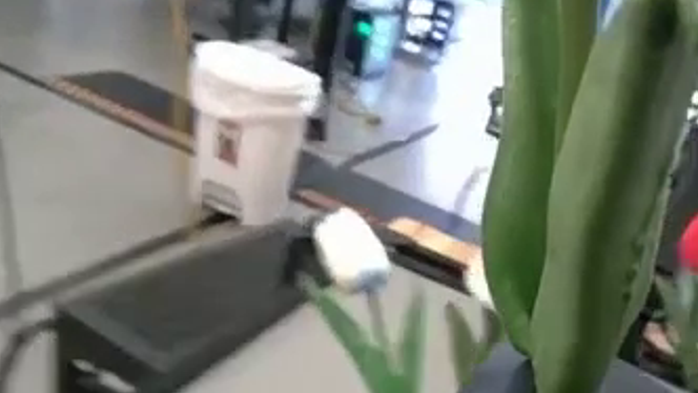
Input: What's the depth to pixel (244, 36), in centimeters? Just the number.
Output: 469.7
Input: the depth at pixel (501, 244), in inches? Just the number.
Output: 3.7
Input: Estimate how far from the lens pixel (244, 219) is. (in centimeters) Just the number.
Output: 276.3
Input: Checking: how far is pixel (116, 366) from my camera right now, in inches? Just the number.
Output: 44.7
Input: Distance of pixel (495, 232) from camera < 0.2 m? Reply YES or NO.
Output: YES.
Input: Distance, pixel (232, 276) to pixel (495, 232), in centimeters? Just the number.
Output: 130.9
